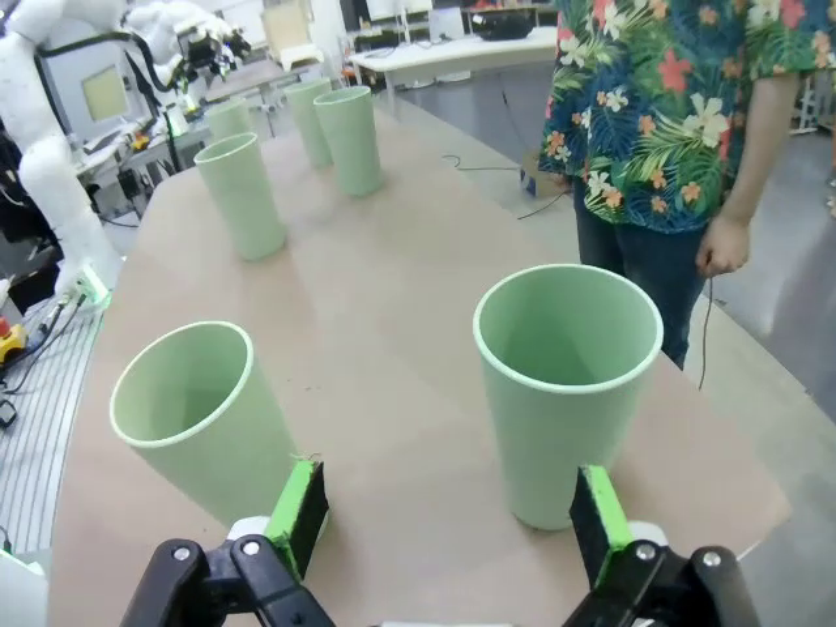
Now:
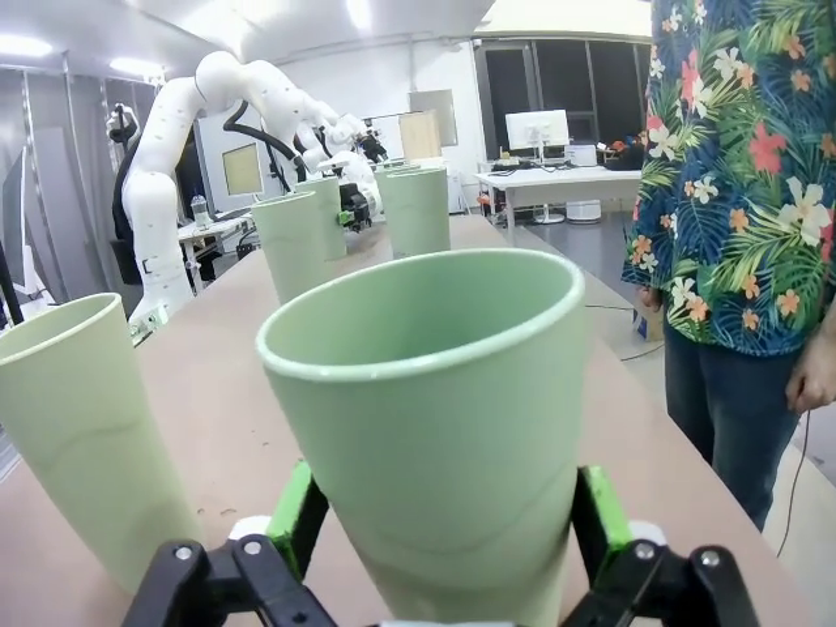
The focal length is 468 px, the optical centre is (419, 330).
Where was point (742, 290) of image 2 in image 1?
[650, 181]
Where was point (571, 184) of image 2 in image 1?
[451, 61]
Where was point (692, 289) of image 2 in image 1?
[607, 180]
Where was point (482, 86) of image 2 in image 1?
out of view
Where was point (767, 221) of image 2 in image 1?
[673, 128]
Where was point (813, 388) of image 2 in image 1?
[719, 260]
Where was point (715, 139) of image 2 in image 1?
[626, 58]
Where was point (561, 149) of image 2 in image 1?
[423, 14]
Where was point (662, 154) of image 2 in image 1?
[572, 62]
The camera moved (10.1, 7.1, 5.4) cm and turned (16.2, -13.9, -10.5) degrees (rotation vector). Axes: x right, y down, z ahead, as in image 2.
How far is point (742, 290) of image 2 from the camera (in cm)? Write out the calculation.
Match in image 1: (650, 181)
Lens distortion: too large to triangulate
Estimated depth ~ 45.3 cm
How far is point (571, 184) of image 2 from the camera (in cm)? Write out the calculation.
Match in image 1: (451, 61)
Lens distortion: too large to triangulate
Estimated depth ~ 178.8 cm
